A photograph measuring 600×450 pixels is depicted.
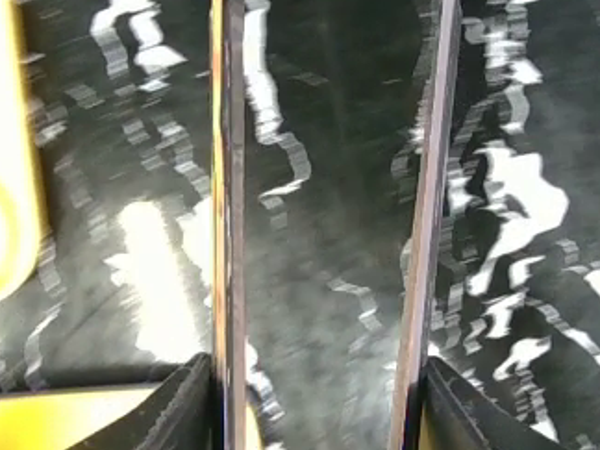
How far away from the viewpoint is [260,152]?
28.3cm

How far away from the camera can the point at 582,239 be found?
27.2 centimetres

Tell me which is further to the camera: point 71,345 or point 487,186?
point 71,345

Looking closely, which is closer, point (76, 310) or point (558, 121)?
point (558, 121)

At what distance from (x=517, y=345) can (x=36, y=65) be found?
0.715ft

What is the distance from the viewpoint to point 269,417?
30.5 cm

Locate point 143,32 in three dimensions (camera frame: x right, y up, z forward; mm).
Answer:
(-59, 72, 280)

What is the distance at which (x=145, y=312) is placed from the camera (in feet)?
0.995

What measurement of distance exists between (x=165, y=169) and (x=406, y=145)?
94 mm

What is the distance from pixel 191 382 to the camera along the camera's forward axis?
126mm

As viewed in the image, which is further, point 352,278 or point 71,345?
point 71,345

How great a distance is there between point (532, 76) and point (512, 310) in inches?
3.49

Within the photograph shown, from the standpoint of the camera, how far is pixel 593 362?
281 millimetres

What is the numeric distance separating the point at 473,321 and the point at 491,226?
0.039 m

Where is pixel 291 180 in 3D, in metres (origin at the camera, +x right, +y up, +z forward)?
(-0.003, 0.017, 0.283)

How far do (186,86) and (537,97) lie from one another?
131mm

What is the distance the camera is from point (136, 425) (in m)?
0.104

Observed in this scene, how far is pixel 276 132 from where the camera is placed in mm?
280

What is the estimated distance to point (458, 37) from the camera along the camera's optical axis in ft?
0.874

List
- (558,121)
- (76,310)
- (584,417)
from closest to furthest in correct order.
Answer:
1. (558,121)
2. (584,417)
3. (76,310)

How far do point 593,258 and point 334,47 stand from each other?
0.414ft

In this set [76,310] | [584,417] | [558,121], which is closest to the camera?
[558,121]

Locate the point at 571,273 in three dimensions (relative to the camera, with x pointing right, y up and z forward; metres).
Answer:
(0.104, -0.019, 0.275)
